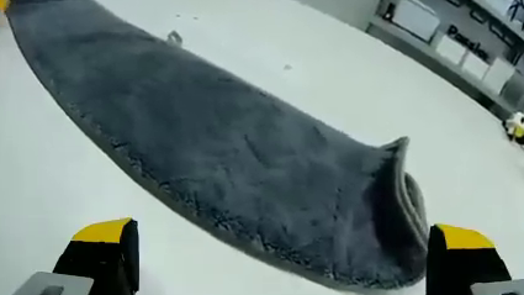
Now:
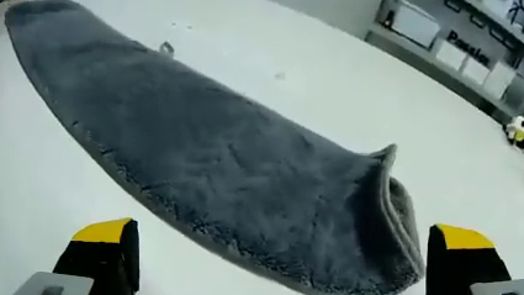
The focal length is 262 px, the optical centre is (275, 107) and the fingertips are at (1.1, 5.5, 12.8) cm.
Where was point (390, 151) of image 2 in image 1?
[402, 144]
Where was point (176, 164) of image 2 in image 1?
[194, 158]
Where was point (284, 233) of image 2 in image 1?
[306, 227]
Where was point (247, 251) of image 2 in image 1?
[271, 246]
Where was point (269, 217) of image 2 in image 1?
[291, 211]
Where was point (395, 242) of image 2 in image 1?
[412, 234]
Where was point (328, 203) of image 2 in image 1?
[347, 195]
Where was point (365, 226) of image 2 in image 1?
[382, 219]
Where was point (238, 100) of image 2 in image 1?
[250, 91]
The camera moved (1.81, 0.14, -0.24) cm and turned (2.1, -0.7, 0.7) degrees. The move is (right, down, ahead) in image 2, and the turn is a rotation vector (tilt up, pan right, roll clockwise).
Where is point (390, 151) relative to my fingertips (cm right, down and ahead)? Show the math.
In image 1: (402, 144)
Lens distortion: too large to triangulate
Depth by eye ≈ 24.2 cm
Right of the camera ≈ 11.5 cm
Down from the camera ≈ 4.5 cm
From the fingertips = (right, down, depth) - fingertips = (11.5, 4.5, 24.2) - (1.1, 5.5, 12.8) = (10.4, -1.0, 11.4) cm
If I closed now, would that point be between the fingertips? no
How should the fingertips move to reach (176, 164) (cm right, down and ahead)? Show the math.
In image 1: (194, 158)
Lens distortion: too large to triangulate
Depth by eye ≈ 19.4 cm
Right of the camera ≈ -7.9 cm
Down from the camera ≈ 4.6 cm
From the fingertips = (right, down, depth) - fingertips = (-7.9, 4.6, 19.4) - (1.1, 5.5, 12.8) = (-9.0, -0.9, 6.6) cm
If I closed now, would that point be between the fingertips? no
